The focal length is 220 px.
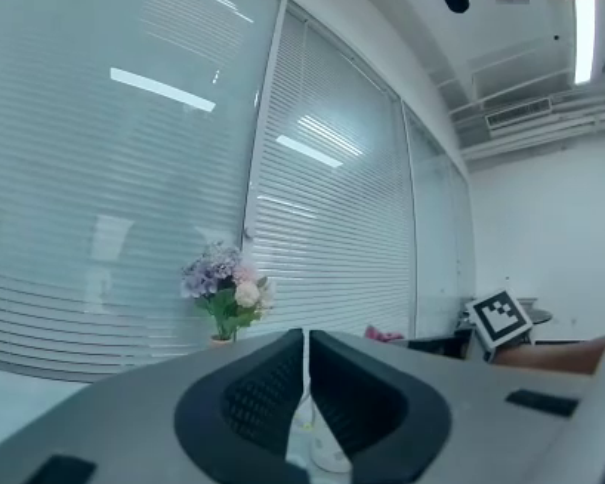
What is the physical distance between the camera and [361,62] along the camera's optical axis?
45.27 inches

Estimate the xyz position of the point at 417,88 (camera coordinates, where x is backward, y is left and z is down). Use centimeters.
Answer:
(-180.5, -118.4, -155.3)

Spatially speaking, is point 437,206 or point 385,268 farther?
point 437,206

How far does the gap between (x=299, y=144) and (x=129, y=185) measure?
1.835ft

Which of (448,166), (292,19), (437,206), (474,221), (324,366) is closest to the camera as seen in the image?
(324,366)

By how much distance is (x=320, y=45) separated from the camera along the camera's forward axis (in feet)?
2.98

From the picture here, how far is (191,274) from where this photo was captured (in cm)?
41.2

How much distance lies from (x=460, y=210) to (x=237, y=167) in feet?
9.04

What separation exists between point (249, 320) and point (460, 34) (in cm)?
318.9

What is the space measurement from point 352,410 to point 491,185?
3.96m

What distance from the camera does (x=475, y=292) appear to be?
2693 mm

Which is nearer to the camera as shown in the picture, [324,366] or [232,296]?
[324,366]

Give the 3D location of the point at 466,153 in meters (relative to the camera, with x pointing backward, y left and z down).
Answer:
(-2.798, -2.540, -1.326)

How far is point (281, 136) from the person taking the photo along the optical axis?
0.71m

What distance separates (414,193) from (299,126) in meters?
1.03

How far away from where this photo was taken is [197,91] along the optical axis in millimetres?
515

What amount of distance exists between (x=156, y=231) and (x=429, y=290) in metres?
1.66

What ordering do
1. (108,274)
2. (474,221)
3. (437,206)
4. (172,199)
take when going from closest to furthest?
(108,274), (172,199), (437,206), (474,221)

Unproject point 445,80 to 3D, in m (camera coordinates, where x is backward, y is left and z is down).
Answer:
(-2.242, -1.956, -2.150)

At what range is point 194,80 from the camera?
20.01 inches

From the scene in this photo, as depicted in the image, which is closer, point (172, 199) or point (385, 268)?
point (172, 199)

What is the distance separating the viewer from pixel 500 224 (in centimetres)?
256.3

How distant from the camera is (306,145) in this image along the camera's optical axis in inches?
30.76
